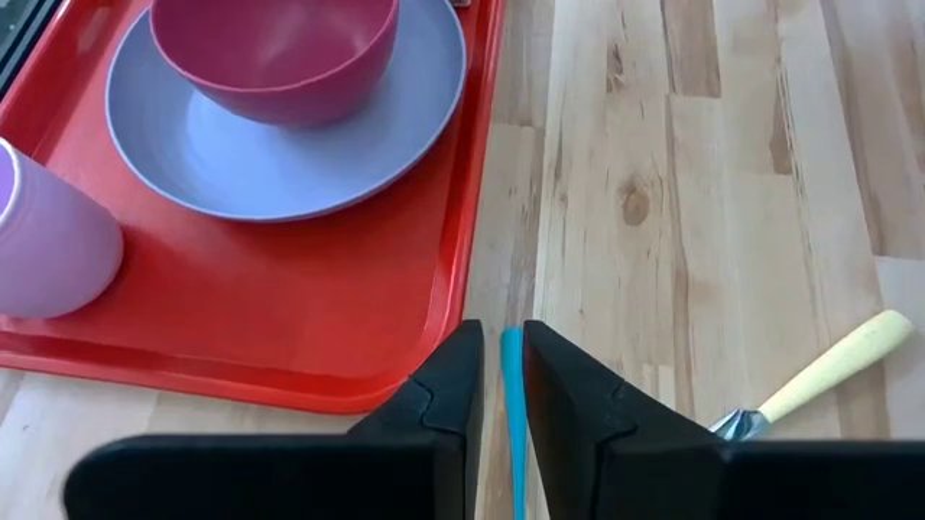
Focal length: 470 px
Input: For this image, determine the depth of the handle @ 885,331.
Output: Approximately 273 millimeters.
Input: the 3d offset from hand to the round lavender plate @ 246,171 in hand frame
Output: 166 millimeters to the left / 5 millimeters up / 236 millimeters forward.
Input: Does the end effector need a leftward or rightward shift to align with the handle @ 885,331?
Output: Right.
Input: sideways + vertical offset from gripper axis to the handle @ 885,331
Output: 237 millimeters to the right / 75 millimeters down.
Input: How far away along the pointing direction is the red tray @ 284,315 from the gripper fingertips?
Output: Approximately 171 millimeters.
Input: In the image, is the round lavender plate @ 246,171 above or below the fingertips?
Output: Above.
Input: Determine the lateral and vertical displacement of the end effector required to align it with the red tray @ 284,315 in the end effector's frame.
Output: 126 millimeters to the left / 76 millimeters down.
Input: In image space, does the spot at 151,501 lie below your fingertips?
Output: Yes.
